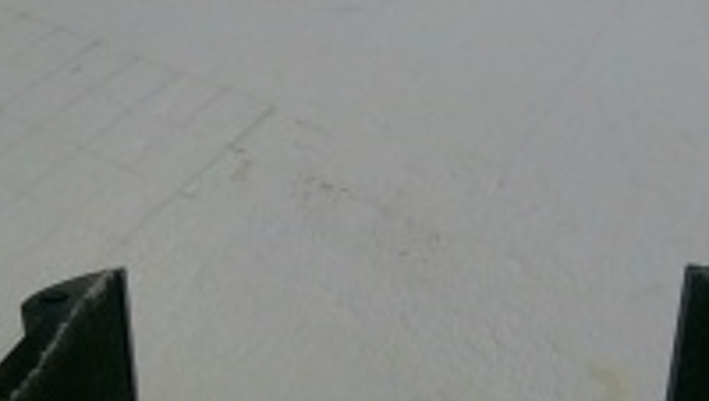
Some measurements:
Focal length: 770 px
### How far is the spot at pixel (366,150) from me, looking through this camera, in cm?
23.6 centimeters

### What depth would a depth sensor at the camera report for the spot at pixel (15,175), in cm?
22.7 centimeters

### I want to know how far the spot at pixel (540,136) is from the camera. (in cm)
24.2 centimeters

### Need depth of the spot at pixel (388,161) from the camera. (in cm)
23.2 centimeters

